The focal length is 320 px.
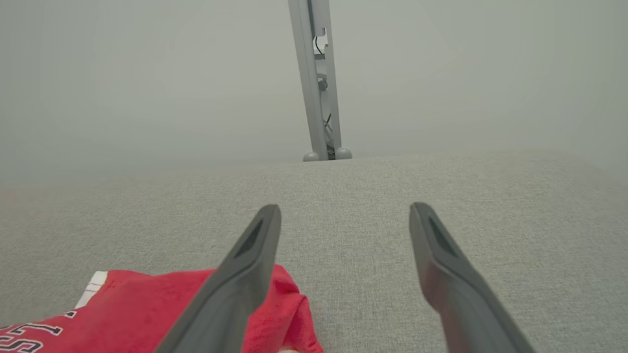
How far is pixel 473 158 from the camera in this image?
416mm

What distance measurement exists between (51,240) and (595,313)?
19.83 inches

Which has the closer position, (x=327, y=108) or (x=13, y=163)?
(x=327, y=108)

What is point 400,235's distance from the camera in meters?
0.291

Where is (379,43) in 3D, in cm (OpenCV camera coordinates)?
(13.0, -26.7, 63.7)

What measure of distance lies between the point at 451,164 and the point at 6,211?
0.594 m

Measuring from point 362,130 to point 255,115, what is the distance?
0.241 meters

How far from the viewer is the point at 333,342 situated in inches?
8.33

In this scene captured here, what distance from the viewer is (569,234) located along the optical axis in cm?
26.8

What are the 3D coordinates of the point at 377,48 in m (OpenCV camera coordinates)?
(0.127, -0.258, 0.643)

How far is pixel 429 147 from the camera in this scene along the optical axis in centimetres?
74.0

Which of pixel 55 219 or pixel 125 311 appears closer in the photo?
pixel 125 311

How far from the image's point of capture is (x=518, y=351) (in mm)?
56

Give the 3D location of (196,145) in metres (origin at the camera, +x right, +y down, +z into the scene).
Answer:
(-0.272, -0.073, 0.770)

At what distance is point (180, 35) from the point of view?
0.654 meters

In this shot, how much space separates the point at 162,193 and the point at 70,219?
10.3 cm

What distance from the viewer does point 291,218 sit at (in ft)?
1.092

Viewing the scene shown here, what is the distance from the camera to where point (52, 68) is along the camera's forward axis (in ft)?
2.293

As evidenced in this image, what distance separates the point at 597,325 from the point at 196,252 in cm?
32.1

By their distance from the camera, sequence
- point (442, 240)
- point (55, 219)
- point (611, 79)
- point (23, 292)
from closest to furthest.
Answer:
point (442, 240)
point (23, 292)
point (55, 219)
point (611, 79)

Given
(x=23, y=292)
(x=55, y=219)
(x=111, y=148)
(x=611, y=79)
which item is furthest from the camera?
(x=111, y=148)

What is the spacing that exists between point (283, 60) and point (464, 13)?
0.365m

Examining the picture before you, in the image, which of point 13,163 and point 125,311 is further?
point 13,163
